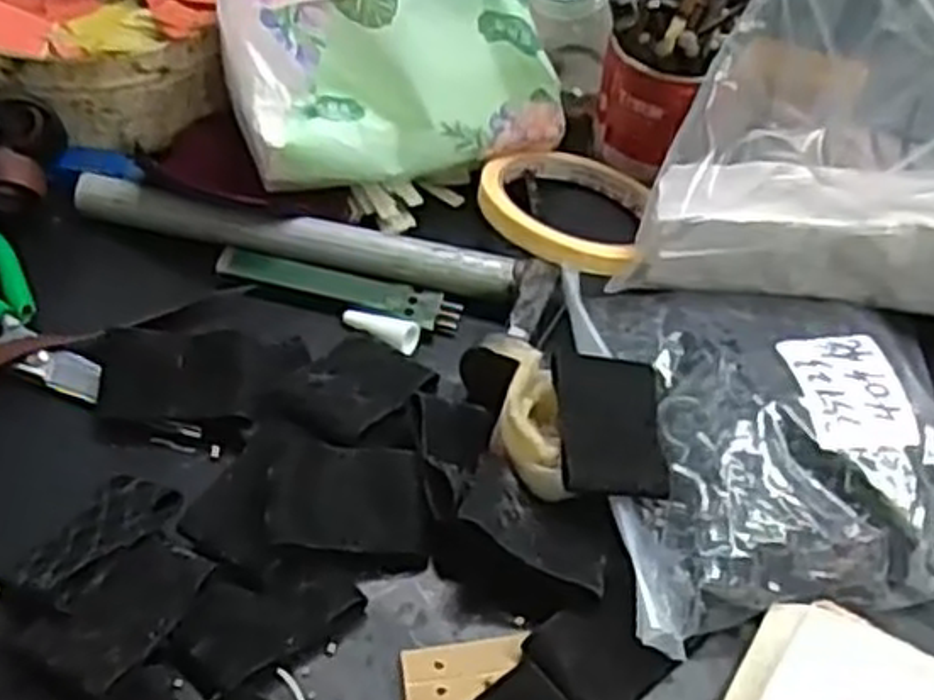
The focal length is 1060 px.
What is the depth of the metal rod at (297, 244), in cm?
47.4
